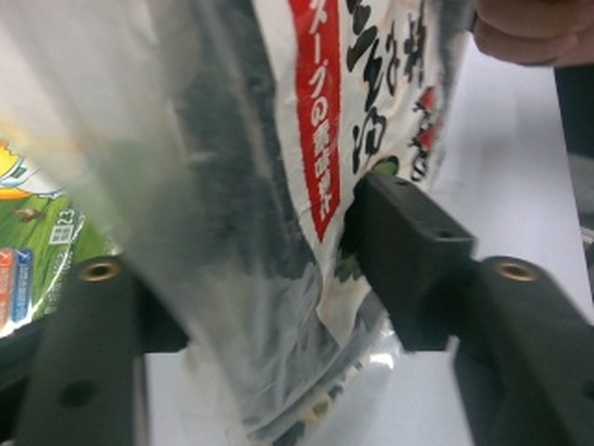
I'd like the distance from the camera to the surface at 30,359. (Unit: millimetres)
It's roughly 65 millimetres from the lens.

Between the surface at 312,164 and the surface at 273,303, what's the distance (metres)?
Looks like 0.029 metres.

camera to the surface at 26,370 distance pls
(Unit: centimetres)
Close to 6.1 centimetres.

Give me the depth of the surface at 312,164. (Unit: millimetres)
79 millimetres or so.

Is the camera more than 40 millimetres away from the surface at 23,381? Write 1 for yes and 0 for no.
1

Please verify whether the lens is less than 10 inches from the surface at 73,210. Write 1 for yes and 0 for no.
1

